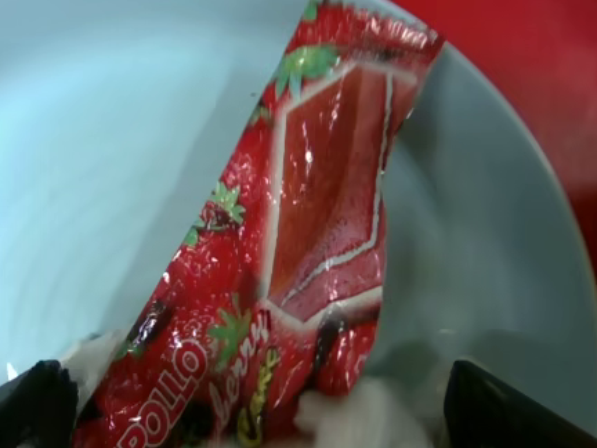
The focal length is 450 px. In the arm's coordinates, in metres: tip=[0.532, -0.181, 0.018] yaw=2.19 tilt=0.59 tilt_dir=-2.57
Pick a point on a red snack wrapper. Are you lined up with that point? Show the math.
Red snack wrapper: at (252, 333)
Going straight down, the gripper lands at: (255, 384)
Gap right in the image ~ -0.001 m
Gap up in the image ~ 0.012 m
Image right, in the arm's axes = (cos(yaw), sin(yaw)) = (cos(2.19), sin(2.19)) = (-0.580, 0.814)
Image up, in the arm's axes = (-sin(yaw), cos(yaw)) = (-0.814, -0.580)
Move = gap right * image right + gap up * image up = -0.001 * (-0.580, 0.814) + 0.012 * (-0.814, -0.580) = (-0.009, -0.008) m
Target = tip + move = (0.532, -0.181) + (-0.009, -0.008) = (0.523, -0.189) m
Length of the move = sqrt((-0.009)**2 + (-0.008)**2) = 0.012 m
Lined up (within 0.02 m)? 0.012 < 0.02, so yes
